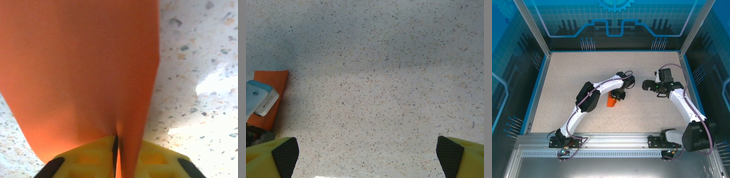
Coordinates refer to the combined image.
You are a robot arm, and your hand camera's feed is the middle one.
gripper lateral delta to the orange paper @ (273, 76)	18 centimeters left
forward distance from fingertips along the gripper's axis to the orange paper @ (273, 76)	20 centimeters
